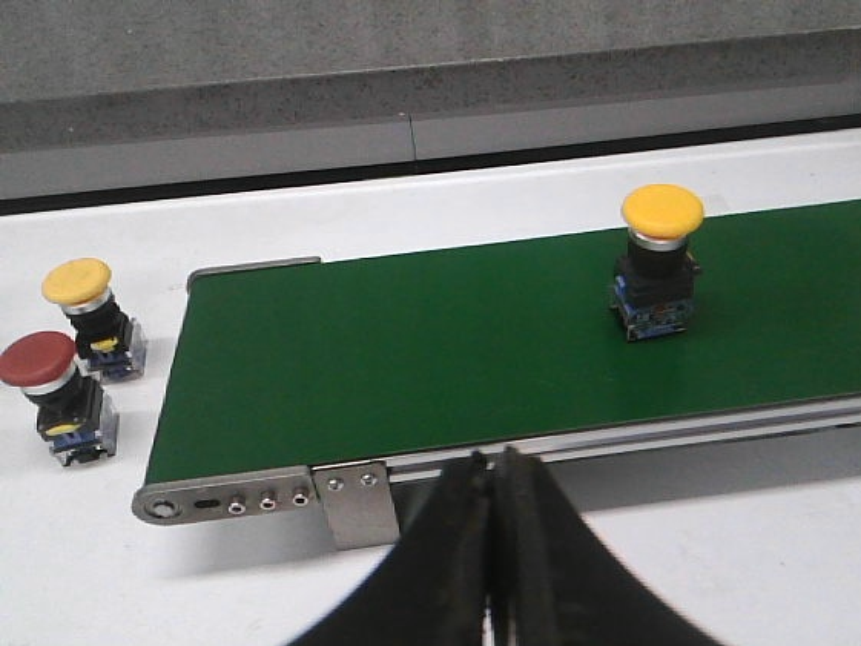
**Question:** If the red-capped button at x=39, y=359 and the yellow-capped button at x=660, y=210 swapped places, which one would move leftward in the picture, the red-capped button at x=39, y=359 or the yellow-capped button at x=660, y=210?
[A] the red-capped button
[B] the yellow-capped button
**Answer:** B

**Question:** If x were measured leftward from the right edge, which of the red-capped button at x=39, y=359 and the image centre would have the higher x, the centre or the object?
[A] the centre
[B] the object
**Answer:** B

**Question:** Would the yellow-capped button at x=660, y=210 sit on the right once the photo is rotated through 180 degrees?
[A] no
[B] yes
**Answer:** A

